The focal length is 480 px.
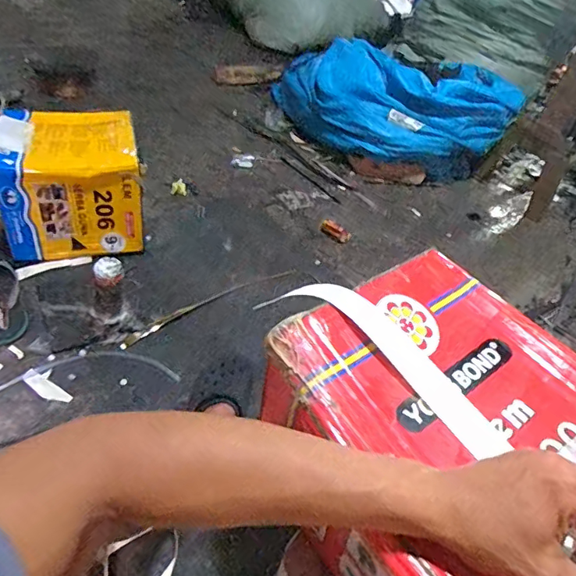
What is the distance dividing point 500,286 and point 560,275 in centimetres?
20.3

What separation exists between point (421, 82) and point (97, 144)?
2.615 ft

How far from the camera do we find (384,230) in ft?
4.073

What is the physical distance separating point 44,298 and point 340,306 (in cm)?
66.4

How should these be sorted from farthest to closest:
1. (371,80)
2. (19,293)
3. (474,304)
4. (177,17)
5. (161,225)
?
(177,17), (371,80), (161,225), (19,293), (474,304)

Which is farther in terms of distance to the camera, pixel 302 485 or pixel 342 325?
pixel 342 325

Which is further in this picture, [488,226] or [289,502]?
[488,226]

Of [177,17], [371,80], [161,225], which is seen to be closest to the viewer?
[161,225]

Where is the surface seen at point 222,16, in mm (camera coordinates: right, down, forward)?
(-278, -1157, 1975)

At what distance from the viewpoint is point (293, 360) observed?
412 mm

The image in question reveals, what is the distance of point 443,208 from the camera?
4.310ft

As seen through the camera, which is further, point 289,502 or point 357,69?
point 357,69

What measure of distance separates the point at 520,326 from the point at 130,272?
0.737m

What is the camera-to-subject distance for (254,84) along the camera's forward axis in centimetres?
162.0

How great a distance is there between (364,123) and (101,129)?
0.714 metres

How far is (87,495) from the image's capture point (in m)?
0.287

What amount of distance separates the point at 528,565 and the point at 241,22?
2135 mm

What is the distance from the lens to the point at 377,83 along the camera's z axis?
1.240 m

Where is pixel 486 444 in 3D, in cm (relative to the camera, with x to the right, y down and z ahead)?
(16.1, 12.7, 40.0)

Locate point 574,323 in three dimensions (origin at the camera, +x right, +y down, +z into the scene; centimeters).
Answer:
(67.8, 8.2, 115.3)

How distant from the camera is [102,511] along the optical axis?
29.1 centimetres

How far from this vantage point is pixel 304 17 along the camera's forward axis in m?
1.863

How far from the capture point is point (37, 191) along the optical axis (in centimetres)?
83.8
